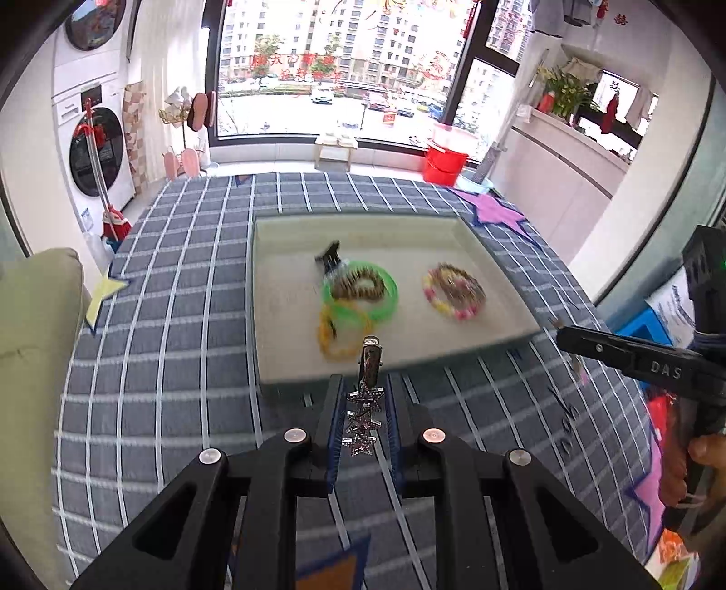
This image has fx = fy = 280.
<question>Say the depth of the point at (573, 160). Round it. Reply in plain English.</question>
<answer>Looks like 46 in.</answer>
<question>Straight-line distance, the point at (491, 250) to the point at (573, 160)? Round it. Reply in plain English.</question>
<answer>Close to 64 in.</answer>
<question>what's the real distance the point at (314, 244) to the point at (250, 458)
Round it. Reply in plain English.</question>
<answer>I get 11 in.</answer>
<question>Next: the point at (264, 307) or the point at (250, 458), which is closer to the camera? Reply in plain English.</question>
<answer>The point at (250, 458) is closest.</answer>
<question>What distance separates the point at (314, 244) from the camera? Round it. Reply in plain English.</question>
<answer>Roughly 13 in from the viewpoint.</answer>
<question>What depth would a depth sensor at the camera report for the point at (590, 183)? Round it. Reply in plain English.</question>
<answer>The depth is 43 in.</answer>
<question>What distance separates the point at (264, 307) from the point at (590, 183)? Round it. Reply in plain English.</question>
<answer>70 in or so.</answer>
<question>Compute the depth of the point at (491, 250) in camera coordinates. Round it. Reply in plain English.</question>
<answer>Roughly 13 in from the viewpoint.</answer>
